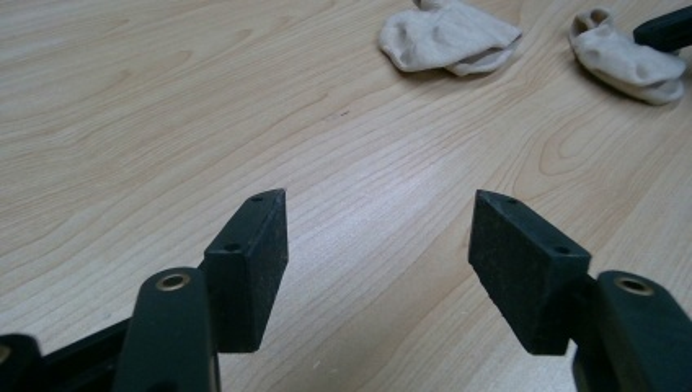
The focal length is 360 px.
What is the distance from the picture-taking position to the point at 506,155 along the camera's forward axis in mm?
213

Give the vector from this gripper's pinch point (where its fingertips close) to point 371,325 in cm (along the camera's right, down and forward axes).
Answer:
(0.1, 4.7, 3.5)

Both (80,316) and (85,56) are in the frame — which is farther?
(85,56)

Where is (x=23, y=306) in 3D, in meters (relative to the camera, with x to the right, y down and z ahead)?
(-0.130, 0.044, 0.141)

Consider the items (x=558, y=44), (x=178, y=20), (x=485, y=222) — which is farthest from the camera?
(x=558, y=44)

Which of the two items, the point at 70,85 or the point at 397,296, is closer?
the point at 397,296

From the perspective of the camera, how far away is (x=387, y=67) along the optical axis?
25.6 centimetres

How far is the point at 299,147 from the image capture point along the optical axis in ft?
0.669

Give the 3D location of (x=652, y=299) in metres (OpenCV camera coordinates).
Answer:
(0.053, 0.018, 0.061)

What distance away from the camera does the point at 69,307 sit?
14.3 cm

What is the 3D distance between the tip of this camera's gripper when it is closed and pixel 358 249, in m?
0.058

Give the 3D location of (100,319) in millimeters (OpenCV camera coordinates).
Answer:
(-99, 49, 141)

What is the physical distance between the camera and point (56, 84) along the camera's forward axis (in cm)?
21.9

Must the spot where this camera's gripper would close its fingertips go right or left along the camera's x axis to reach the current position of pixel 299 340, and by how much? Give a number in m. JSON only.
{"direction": "left", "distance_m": 0.028}

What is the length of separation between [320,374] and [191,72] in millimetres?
204

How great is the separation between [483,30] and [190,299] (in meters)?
0.267

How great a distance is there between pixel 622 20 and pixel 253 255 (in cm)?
42.1

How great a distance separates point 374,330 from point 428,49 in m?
0.184

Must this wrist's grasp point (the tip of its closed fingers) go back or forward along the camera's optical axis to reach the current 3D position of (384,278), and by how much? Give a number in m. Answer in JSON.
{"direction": "forward", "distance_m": 0.048}

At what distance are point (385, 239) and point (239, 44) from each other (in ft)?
0.607

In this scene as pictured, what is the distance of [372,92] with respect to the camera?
238mm

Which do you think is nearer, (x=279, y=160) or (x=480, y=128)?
(x=279, y=160)

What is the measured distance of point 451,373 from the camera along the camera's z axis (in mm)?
140

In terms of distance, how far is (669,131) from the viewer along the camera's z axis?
0.785 ft

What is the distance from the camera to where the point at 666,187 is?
208mm

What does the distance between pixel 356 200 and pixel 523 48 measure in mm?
213

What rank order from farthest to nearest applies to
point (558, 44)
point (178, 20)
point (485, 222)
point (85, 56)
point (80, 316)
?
point (558, 44)
point (178, 20)
point (85, 56)
point (80, 316)
point (485, 222)
